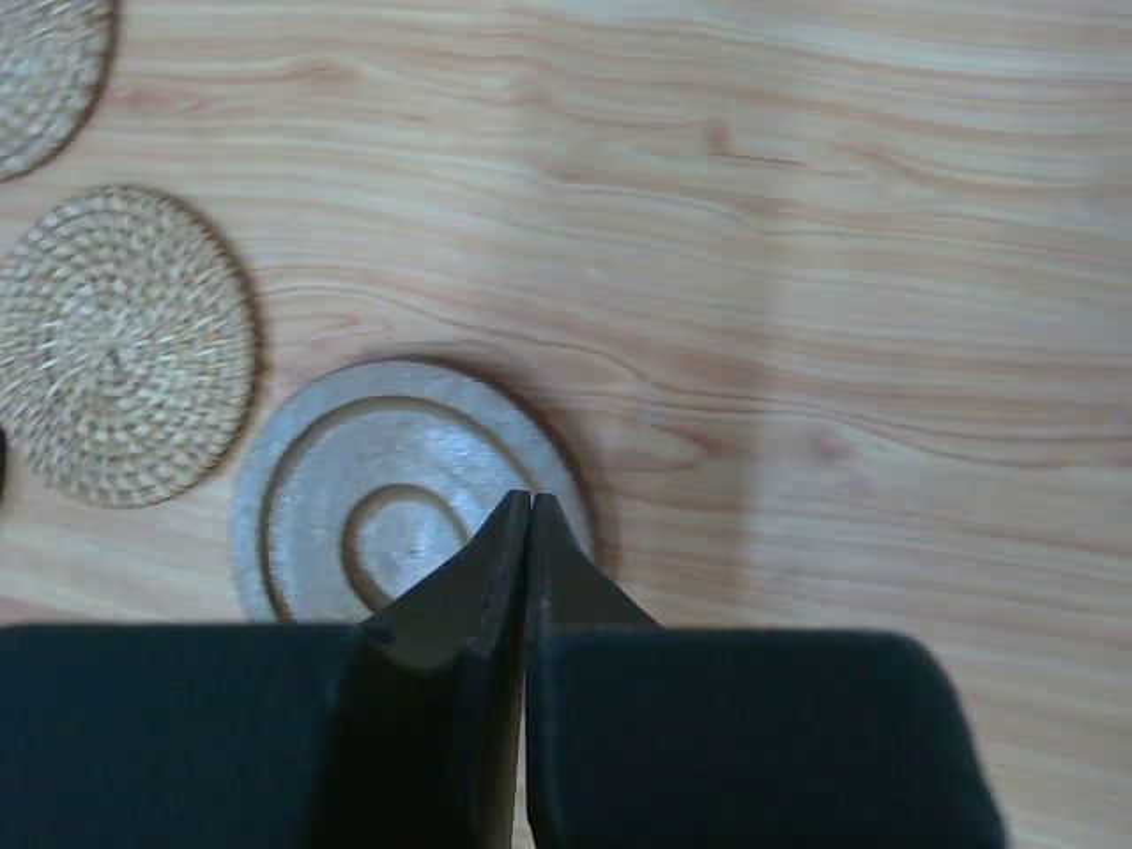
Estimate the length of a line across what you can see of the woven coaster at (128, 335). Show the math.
Real span ≈ 10.0 cm
Opposite edges: (128, 188), (128, 506)
Apparent span = 506 - 188 = 318 px
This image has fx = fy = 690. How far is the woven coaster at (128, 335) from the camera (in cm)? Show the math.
Depth = focal length · real span / apparent span = 690 · 10.0 / 318 = 21.7 cm
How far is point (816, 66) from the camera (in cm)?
16.7
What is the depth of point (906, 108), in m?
0.16
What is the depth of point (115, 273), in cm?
21.0
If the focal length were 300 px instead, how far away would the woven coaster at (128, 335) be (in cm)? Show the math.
Depth = focal length · real span / apparent span = 300 · 10.0 / 318 = 9.4 cm
